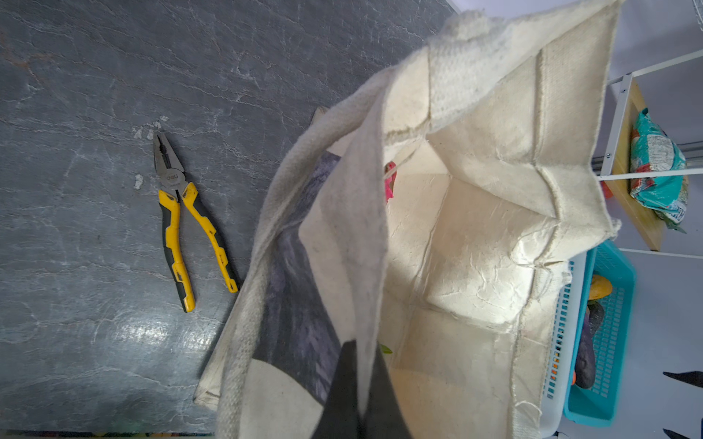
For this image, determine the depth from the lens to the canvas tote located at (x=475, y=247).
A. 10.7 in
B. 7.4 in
A
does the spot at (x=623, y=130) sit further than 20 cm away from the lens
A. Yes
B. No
A
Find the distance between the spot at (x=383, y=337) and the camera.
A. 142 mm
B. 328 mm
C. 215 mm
B
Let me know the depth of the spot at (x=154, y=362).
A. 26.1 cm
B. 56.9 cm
A
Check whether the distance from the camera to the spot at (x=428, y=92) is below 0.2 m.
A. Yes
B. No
A
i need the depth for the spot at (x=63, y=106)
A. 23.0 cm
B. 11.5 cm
A
